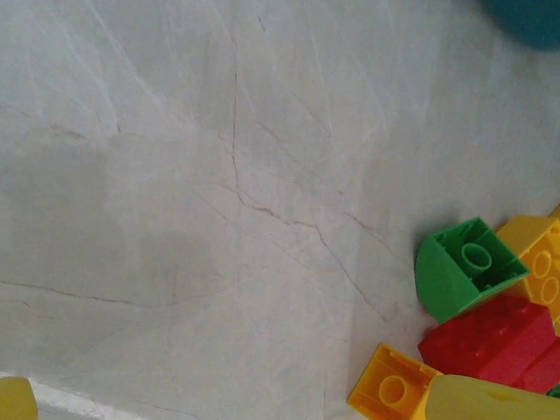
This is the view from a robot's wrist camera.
Should someone push the yellow lego at (x=390, y=392) rightward, as the camera sees it, to bring it within the gripper's reach?

No.

If someone behind the camera can't find the yellow lego at (x=390, y=392), should I say check to the left or right of the red lego at (x=491, y=342)?

Left.

If you swept your gaze across the photo from one side edge to the other, which edge, left or right, should you start from to reach the red lego at (x=491, y=342) as early as possible?

Right.

